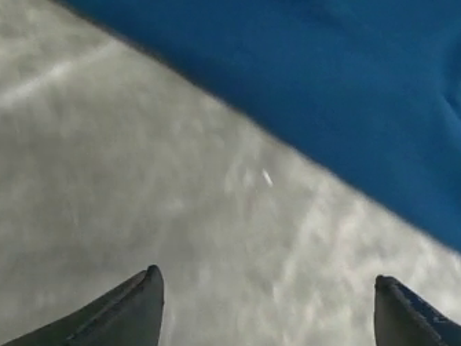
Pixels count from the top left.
**How far sideways must you move the gripper to be aligned with the t-shirt seen at 435,39?
[A] right 82 millimeters [B] left 82 millimeters**
A

**How far is the t-shirt seen at 435,39 in front of your fingers, counting only the gripper's forward direction?
[A] 83 millimeters [B] 176 millimeters**
B

